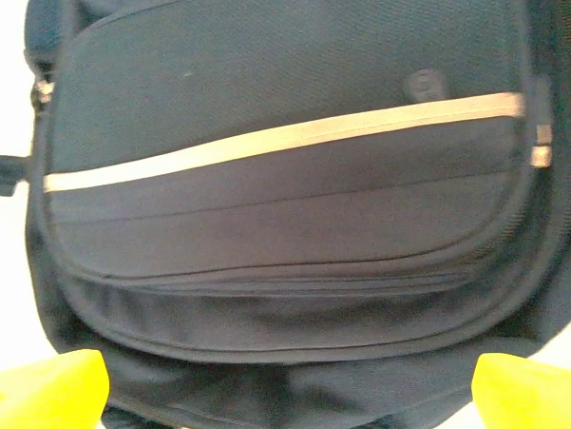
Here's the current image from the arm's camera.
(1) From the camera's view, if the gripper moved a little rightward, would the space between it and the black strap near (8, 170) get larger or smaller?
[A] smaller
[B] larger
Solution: [B]
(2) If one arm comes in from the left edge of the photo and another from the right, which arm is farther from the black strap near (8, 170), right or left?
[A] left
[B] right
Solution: [B]
